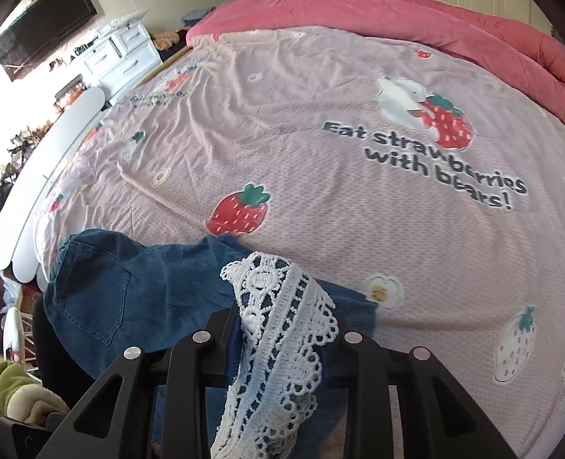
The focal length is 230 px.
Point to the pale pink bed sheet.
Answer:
(317, 221)

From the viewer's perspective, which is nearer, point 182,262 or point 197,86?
point 182,262

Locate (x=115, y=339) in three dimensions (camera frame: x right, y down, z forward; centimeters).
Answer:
(-18.1, 11.8, 18.1)

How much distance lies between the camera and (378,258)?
0.583 ft

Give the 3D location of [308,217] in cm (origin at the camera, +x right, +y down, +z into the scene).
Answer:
(2.4, -1.1, 21.1)

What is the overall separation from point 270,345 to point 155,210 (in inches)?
9.92

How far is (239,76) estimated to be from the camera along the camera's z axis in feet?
1.246

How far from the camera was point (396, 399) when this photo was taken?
10.8cm

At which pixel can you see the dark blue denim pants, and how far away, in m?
(101,289), 0.198 m

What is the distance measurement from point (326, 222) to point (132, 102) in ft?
2.134

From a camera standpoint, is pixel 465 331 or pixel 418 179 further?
pixel 418 179

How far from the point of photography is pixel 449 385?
0.144 ft

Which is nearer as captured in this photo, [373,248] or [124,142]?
[373,248]

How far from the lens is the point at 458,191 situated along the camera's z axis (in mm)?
182

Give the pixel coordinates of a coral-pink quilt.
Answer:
[430, 20]

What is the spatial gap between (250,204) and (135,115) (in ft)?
1.477

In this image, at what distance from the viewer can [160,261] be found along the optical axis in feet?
0.632

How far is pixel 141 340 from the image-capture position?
174 millimetres

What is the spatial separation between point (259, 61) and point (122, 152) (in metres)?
0.336

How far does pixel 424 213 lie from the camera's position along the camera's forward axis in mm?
183
